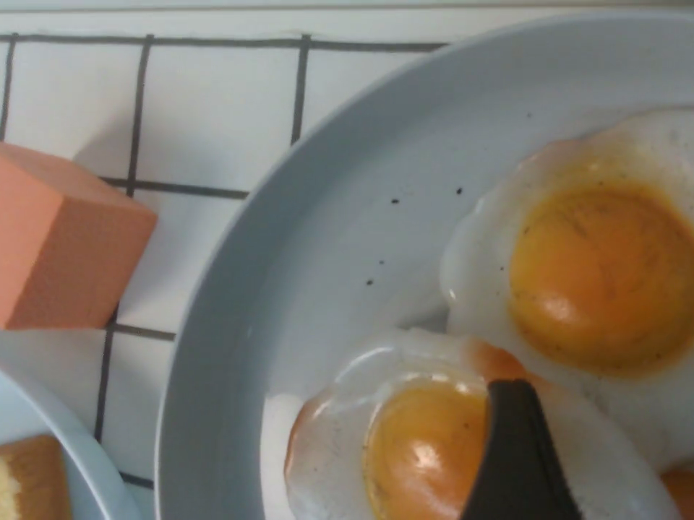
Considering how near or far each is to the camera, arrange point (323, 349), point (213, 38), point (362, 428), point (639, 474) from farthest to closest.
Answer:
point (213, 38) > point (323, 349) > point (362, 428) > point (639, 474)

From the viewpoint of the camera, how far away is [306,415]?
154mm

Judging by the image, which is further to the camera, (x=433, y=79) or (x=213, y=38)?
(x=213, y=38)

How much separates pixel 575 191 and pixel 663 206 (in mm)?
18

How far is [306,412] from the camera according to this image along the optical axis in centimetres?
15.5

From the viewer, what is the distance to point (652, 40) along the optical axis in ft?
0.436

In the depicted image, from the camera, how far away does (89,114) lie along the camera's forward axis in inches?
7.94

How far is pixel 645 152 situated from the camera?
0.138m

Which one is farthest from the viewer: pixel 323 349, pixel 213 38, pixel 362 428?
pixel 213 38

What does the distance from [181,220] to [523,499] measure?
5.26 inches

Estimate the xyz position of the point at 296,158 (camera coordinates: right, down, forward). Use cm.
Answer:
(-1.2, -2.4, 15.5)

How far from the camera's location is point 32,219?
0.162 metres

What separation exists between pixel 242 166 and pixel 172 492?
0.086m

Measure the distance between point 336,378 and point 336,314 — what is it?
0.020 metres

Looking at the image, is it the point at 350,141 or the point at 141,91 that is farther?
the point at 141,91

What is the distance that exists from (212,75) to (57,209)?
5.8 cm

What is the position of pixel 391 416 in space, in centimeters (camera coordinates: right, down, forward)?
(1.0, 3.4, 14.0)

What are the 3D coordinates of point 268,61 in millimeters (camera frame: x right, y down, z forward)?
(-21, -54, 182)

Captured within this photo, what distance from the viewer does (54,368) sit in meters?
0.199

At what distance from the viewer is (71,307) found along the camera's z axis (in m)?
0.179

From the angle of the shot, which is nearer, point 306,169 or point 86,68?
point 306,169

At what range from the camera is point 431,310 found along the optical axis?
15.9 centimetres

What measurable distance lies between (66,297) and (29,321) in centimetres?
1.1
